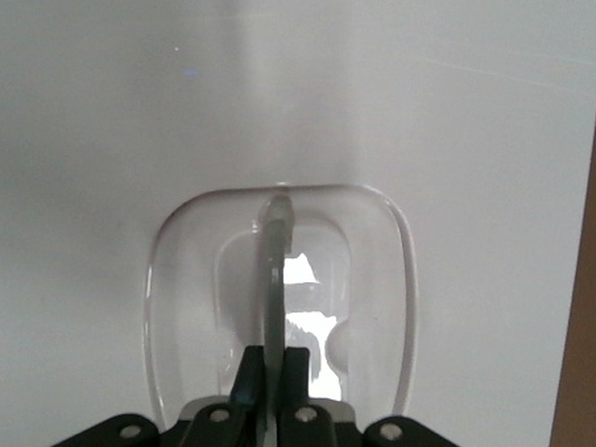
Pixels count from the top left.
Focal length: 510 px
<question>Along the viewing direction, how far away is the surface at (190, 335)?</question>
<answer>I'd say 190 millimeters.</answer>
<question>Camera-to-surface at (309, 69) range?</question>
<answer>Around 165 millimeters.</answer>
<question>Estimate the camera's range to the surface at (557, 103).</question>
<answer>It's roughly 178 millimeters from the lens.</answer>
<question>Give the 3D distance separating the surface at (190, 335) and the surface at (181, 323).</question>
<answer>Roughly 6 millimeters.</answer>
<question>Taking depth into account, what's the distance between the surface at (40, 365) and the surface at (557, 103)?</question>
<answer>About 207 millimeters apart.</answer>
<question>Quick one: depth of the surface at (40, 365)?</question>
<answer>Looks like 186 millimeters.</answer>
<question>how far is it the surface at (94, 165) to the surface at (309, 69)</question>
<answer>The distance is about 77 millimeters.</answer>
